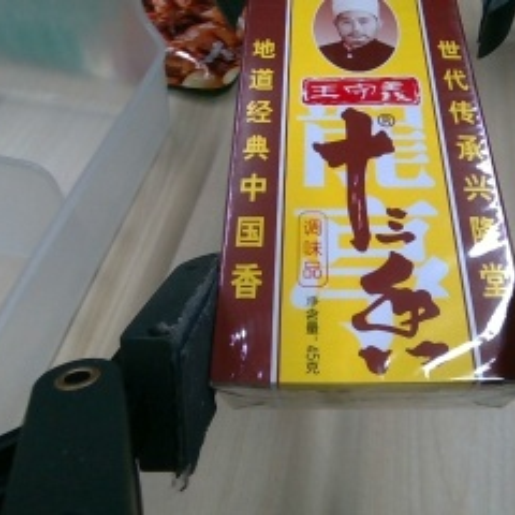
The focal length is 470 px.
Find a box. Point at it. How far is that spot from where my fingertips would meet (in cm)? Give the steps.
Where the fingertips would meet: at (363, 288), depth ≈ 11.4 cm
Box: at (370, 312), depth ≈ 8.1 cm
Ahead = object depth − fingertip depth = 8.1 − 11.4 = -3.3 cm
Right of the fingertips ≈ -0.2 cm
Down from the fingertips ≈ 0.2 cm
Distance = √(ahead² + right² + down²) = √((-3.3)² + (-0.2)² + 0.2²) = 3.3 cm
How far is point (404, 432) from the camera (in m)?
0.177
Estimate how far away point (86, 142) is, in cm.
25.2
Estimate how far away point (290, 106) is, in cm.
9.8
